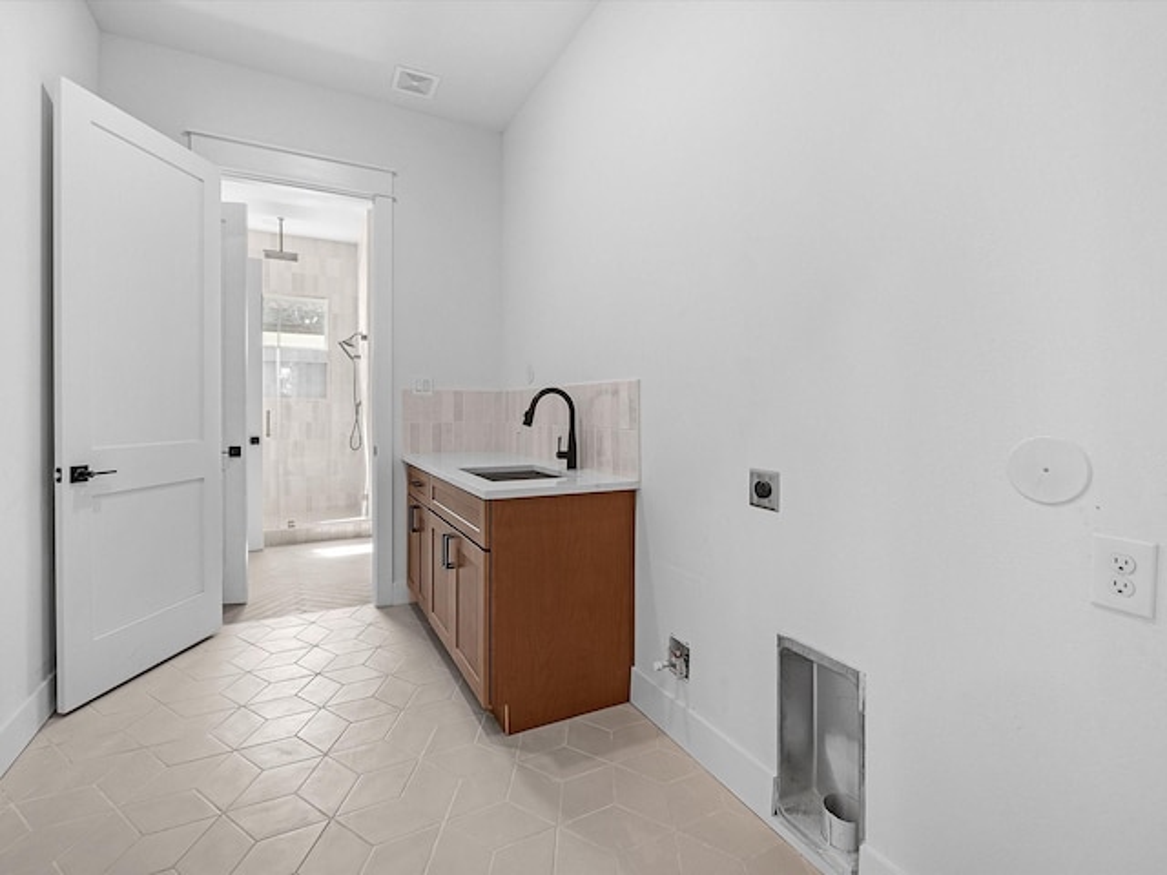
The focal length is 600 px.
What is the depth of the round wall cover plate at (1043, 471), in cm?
102.3
